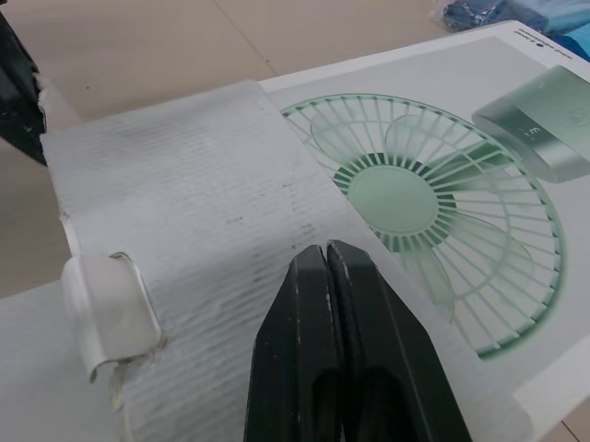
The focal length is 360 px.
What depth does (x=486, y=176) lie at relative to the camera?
0.132 metres

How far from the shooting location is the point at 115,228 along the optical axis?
0.348 ft

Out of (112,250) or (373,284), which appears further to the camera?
(112,250)

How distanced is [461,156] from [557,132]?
0.157 ft

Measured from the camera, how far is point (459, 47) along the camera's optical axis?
0.187 metres

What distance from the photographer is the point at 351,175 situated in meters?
0.128

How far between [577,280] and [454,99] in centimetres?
8.9

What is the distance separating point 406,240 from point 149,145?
91mm

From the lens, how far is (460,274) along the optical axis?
0.107 meters

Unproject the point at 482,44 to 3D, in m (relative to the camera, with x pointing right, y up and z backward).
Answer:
(0.099, 0.094, -0.190)

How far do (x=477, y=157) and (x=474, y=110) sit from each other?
3.0 cm

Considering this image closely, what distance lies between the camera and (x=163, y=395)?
8.2 cm

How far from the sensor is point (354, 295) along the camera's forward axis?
0.233 ft

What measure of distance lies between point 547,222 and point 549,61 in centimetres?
11.0

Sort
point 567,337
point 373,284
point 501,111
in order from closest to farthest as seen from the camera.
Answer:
point 373,284 < point 567,337 < point 501,111

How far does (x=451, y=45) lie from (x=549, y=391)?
168 mm

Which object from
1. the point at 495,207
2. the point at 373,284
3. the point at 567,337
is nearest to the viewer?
the point at 373,284

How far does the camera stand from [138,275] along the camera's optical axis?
9.8cm

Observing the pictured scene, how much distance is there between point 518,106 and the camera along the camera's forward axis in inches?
6.20

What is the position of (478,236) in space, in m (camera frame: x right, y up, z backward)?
(0.059, -0.004, -0.116)

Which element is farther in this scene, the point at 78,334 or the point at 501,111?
the point at 501,111

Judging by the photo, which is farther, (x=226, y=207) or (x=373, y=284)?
(x=226, y=207)

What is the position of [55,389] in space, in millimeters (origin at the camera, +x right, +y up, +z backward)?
(-101, -70, -153)
